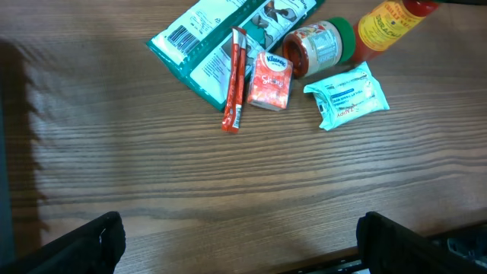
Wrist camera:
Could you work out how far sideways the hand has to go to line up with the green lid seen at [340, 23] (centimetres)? About 13.4 cm to the right, I think.
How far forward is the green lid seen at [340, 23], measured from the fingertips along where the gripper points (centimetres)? Still 30.5 cm.
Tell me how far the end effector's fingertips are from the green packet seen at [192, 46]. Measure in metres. That's about 0.306 m.
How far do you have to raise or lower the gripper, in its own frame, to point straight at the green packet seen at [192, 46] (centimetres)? You'd move 3.5 cm up.
